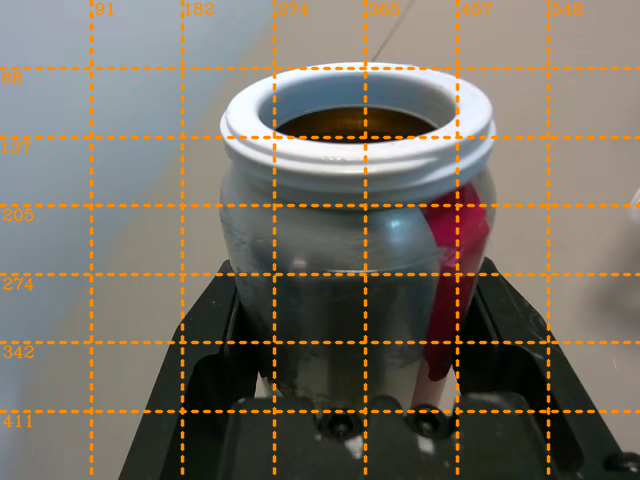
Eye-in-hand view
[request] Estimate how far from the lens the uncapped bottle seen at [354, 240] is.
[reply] Around 6.4 centimetres.
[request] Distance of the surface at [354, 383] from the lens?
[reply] Around 8.1 centimetres.
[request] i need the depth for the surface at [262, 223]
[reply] Around 6.8 centimetres.
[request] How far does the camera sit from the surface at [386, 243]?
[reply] Around 6.4 centimetres.
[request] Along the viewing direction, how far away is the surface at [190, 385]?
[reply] Around 7.2 centimetres.
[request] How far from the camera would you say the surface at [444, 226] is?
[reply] Around 6.6 centimetres.
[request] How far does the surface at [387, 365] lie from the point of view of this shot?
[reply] Around 7.9 centimetres.
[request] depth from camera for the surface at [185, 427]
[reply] Around 6.8 centimetres.
